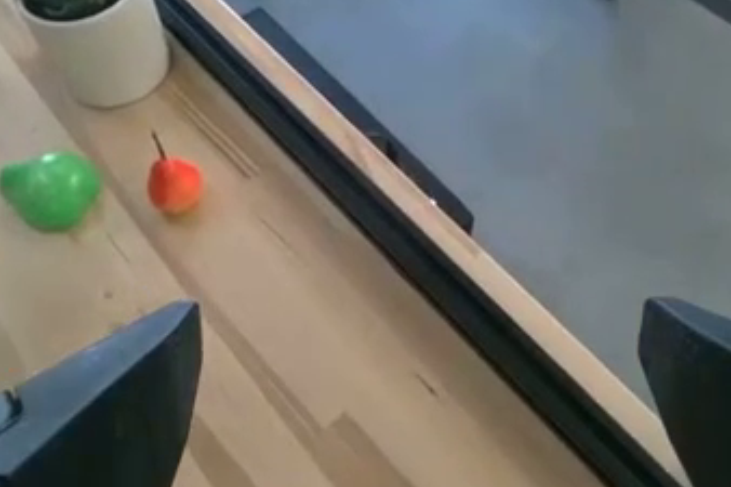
[request] how should the end effector move to reach the small potted plant, relative to itself
In cm, please.
[reply] left 17.9 cm; up 1.7 cm; forward 33.1 cm
[request] Quick one: lateral offset from the jaws to the red-orange fruit located at 176,182 (cm)?
[reply] left 11.9 cm
[request] Say how far the tool tip is from the green fruit located at 55,189. In cm, please.
[reply] 34.9 cm
[request] how far do I still have to push forward to be even with the red-orange fruit located at 176,182
In cm, please.
[reply] 27.7 cm
